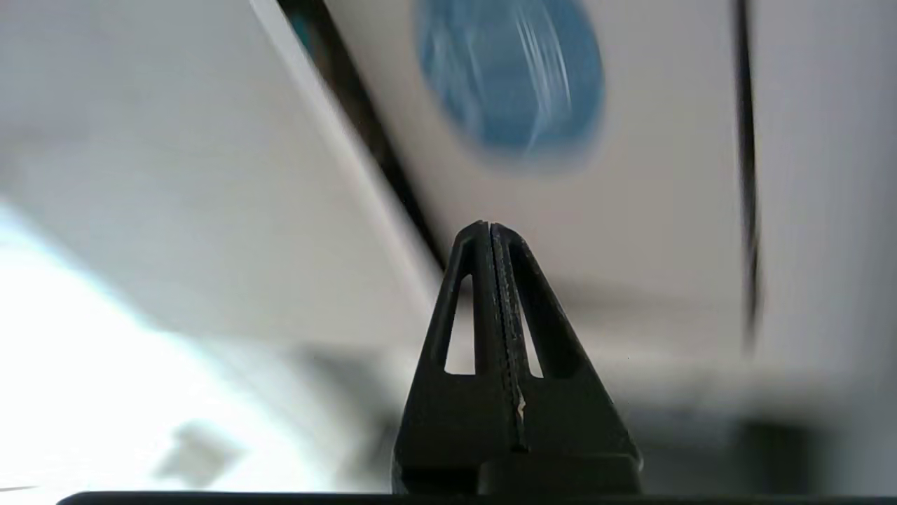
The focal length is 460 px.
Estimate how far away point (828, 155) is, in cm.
16.8
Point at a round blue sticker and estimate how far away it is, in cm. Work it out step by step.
Pixel: (511, 78)
Endpoints: (426, 79), (604, 79)
Span in the image = 604 - 426 = 178 px
Real span ≈ 8.2 cm
Distance = focal length * real span / span in the image = 460 * 8.2 / 178 = 21.2 cm
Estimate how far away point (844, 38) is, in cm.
14.5
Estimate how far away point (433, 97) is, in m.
0.226
